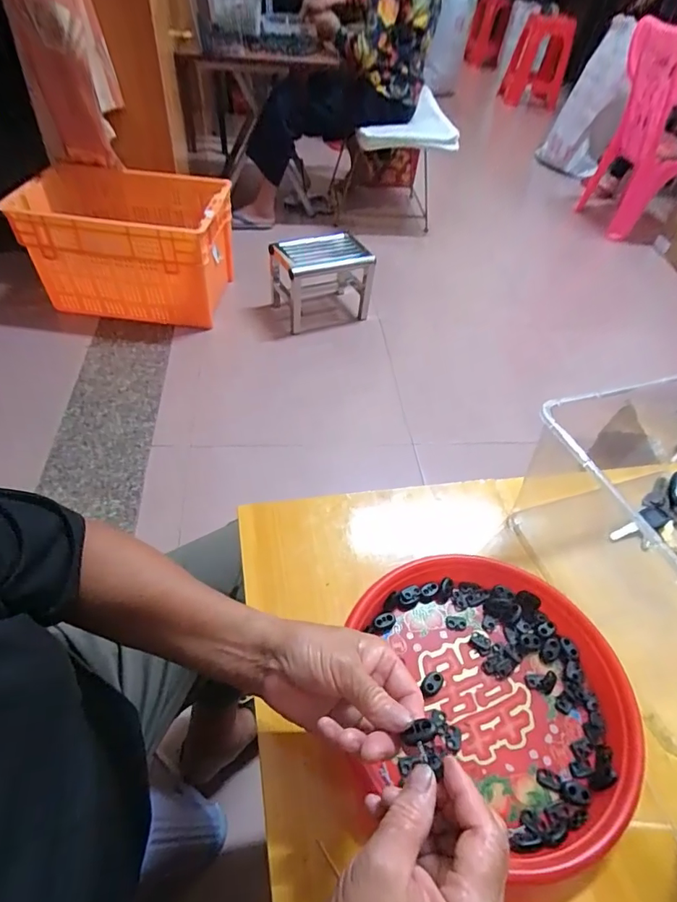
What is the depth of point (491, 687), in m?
0.351
